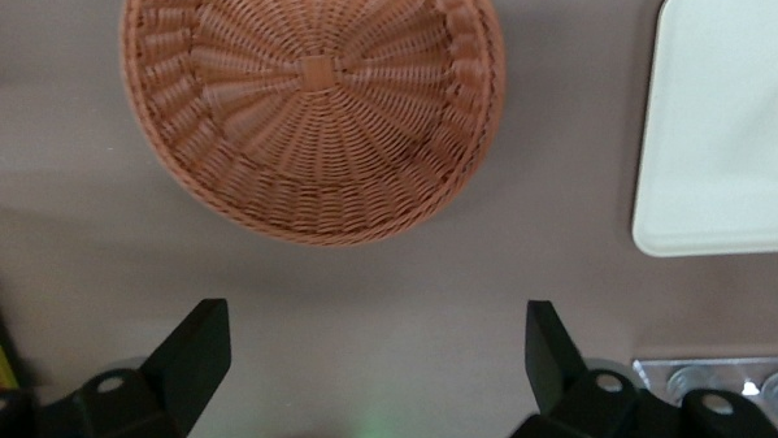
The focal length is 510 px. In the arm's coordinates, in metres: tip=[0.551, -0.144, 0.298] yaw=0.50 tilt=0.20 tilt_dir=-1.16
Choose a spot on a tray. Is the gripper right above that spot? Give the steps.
Tray: at (727, 115)
Spot straight below the gripper: (408, 86)
Gap right in the image ≈ 0.286 m
Gap up in the image ≈ -0.032 m
Image right, in the arm's axes = (cos(yaw), sin(yaw)) = (cos(0.50), sin(0.50)) = (0.878, 0.479)
Image up, in the arm's axes = (-sin(yaw), cos(yaw)) = (-0.479, 0.878)
Move = gap right × image right + gap up × image up = 0.286 × (0.878, 0.479) + (-0.032) × (-0.479, 0.878) = (0.266, 0.109) m
New position = tip + move = (0.551, -0.144) + (0.266, 0.109) = (0.817, -0.035) m
Distance to move = √(0.266² + 0.109²) = 0.287 m
Lined up (within 0.02 m)? 0.287 ≥ 0.02, so no
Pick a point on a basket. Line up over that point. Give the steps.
Basket: at (312, 74)
Spot straight below the gripper: (408, 86)
Gap right in the image ≈ -0.081 m
Gap up in the image ≈ 0.011 m
Image right, in the arm's axes = (cos(yaw), sin(yaw)) = (cos(0.50), sin(0.50)) = (0.878, 0.479)
Image up, in the arm's axes = (-sin(yaw), cos(yaw)) = (-0.479, 0.878)
Move = gap right × image right + gap up × image up = -0.081 × (0.878, 0.479) + 0.011 × (-0.479, 0.878) = (-0.076, -0.029) m
New position = tip + move = (0.551, -0.144) + (-0.076, -0.029) = (0.475, -0.173) m
Distance to move = √((-0.076)² + (-0.029)²) = 0.081 m
Lined up before the move (within 0.02 m)? 0.081 ≥ 0.02, so no
